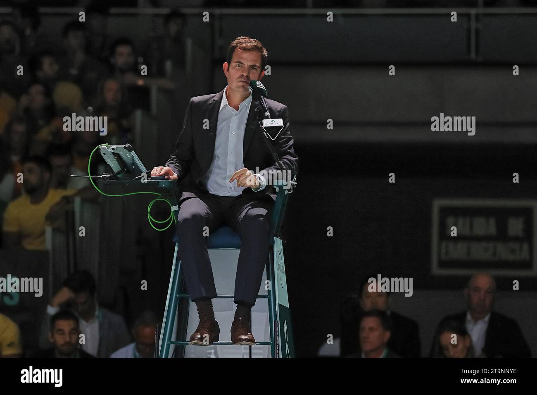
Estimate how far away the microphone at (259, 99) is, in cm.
770.3
